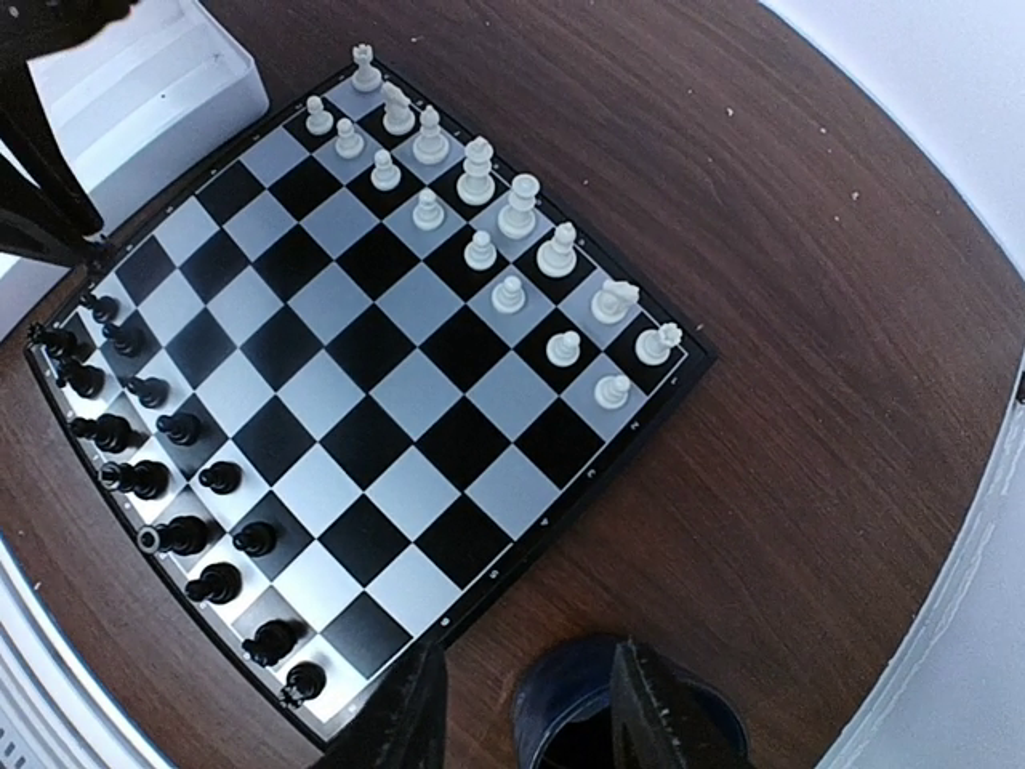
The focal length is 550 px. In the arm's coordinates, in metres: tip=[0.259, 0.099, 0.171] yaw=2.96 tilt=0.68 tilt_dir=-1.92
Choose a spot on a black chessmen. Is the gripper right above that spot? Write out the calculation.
Black chessmen: pixel (108, 431)
Spot straight below the gripper: (485, 584)
Gap right in the picture ≈ -0.188 m
Gap up in the picture ≈ 0.062 m
Picture right, in the arm's axes = (cos(yaw), sin(yaw)) = (cos(2.96), sin(2.96)) = (-0.984, 0.181)
Picture up, in the arm's axes = (-sin(yaw), cos(yaw)) = (-0.181, -0.984)
Move = gap right × picture right + gap up × picture up = -0.188 × (-0.984, 0.181) + 0.062 × (-0.181, -0.984) = (0.174, -0.095) m
Target = tip + move = (0.259, 0.099) + (0.174, -0.095) = (0.433, 0.004) m
Length of the move = √(0.174² + (-0.095)²) = 0.198 m
Lined up (within 0.02 m)? 0.198 ≥ 0.02, so no
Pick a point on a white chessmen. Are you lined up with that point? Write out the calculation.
White chessmen: pixel (474, 188)
Spot straight below the gripper: (485, 584)
Gap right in the picture ≈ -0.006 m
Gap up in the picture ≈ 0.190 m
Picture right, in the arm's axes = (cos(yaw), sin(yaw)) = (cos(2.96), sin(2.96)) = (-0.984, 0.181)
Picture up, in the arm's axes = (-sin(yaw), cos(yaw)) = (-0.181, -0.984)
Move = gap right × picture right + gap up × picture up = -0.006 × (-0.984, 0.181) + 0.190 × (-0.181, -0.984) = (-0.028, -0.188) m
Target = tip + move = (0.259, 0.099) + (-0.028, -0.188) = (0.231, -0.089) m
Length of the move = √((-0.028)² + (-0.188)²) = 0.190 m
Lined up (within 0.02 m)? 0.190 ≥ 0.02, so no
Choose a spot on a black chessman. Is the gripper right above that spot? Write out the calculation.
Black chessman: pixel (218, 585)
Spot straight below the gripper: (485, 584)
Gap right in the picture ≈ -0.122 m
Gap up in the picture ≈ -0.005 m
Picture right, in the arm's axes = (cos(yaw), sin(yaw)) = (cos(2.96), sin(2.96)) = (-0.984, 0.181)
Picture up, in the arm's axes = (-sin(yaw), cos(yaw)) = (-0.181, -0.984)
Move = gap right × picture right + gap up × picture up = -0.122 × (-0.984, 0.181) + (-0.005) × (-0.181, -0.984) = (0.121, -0.017) m
Target = tip + move = (0.259, 0.099) + (0.121, -0.017) = (0.380, 0.082) m
Length of the move = √(0.121² + (-0.017)²) = 0.122 m
Lined up (within 0.02 m)? 0.122 ≥ 0.02, so no
